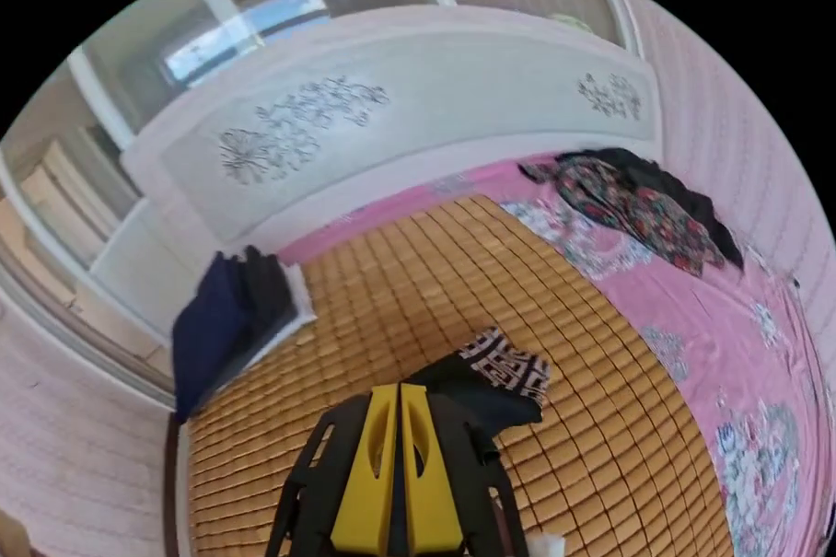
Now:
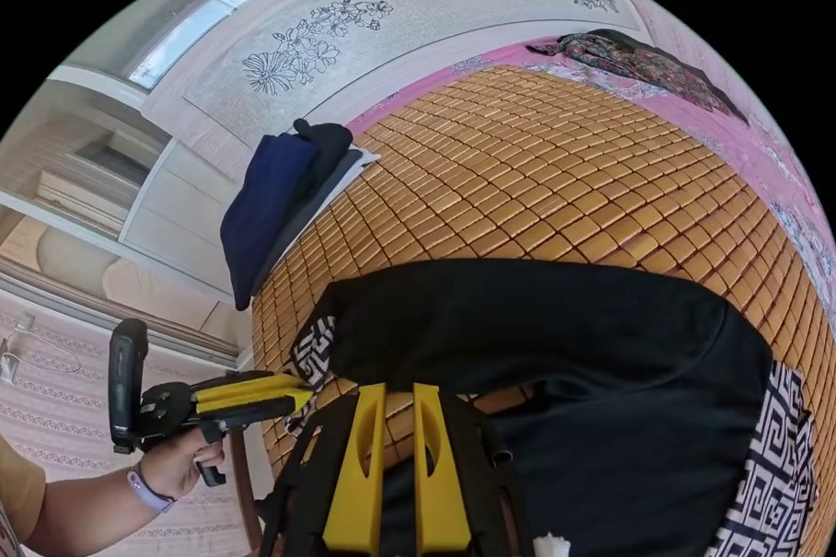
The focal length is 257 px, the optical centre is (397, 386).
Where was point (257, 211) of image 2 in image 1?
[199, 344]
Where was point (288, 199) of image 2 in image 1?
[223, 353]
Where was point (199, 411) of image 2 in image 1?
moved
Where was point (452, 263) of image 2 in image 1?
hidden
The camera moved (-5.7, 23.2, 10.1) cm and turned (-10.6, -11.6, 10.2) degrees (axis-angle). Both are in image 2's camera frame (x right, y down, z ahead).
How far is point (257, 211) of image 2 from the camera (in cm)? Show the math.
Same point in image 1: (199, 344)
Lens distortion: too large to triangulate
Estimated depth: about 38.8 cm
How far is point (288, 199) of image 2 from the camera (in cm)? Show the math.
Same point in image 1: (223, 353)
Lens distortion: too large to triangulate
Estimated depth: about 35.4 cm
